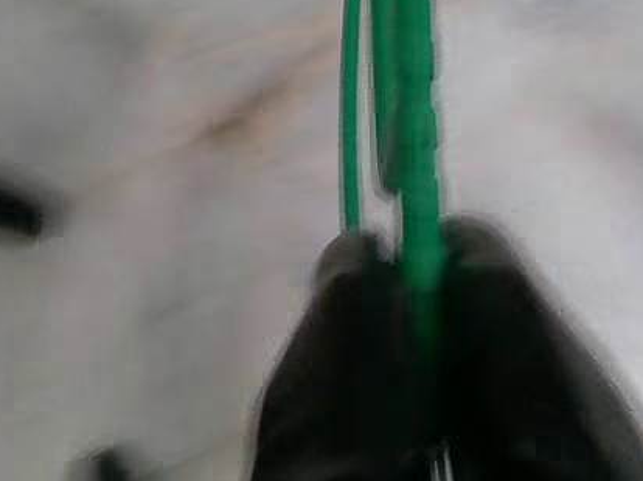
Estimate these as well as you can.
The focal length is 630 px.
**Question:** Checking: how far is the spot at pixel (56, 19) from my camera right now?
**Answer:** About 77.8 centimetres.

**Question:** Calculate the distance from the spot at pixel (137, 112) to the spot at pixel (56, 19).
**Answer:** About 16.3 centimetres apart.

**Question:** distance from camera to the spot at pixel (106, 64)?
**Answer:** About 76.9 centimetres from the camera.

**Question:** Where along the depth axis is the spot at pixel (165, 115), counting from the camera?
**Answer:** Its depth is about 75.9 centimetres.

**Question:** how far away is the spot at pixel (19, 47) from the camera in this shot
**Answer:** Around 78.0 centimetres.

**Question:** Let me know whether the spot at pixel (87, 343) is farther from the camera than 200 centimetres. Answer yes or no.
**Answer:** No.

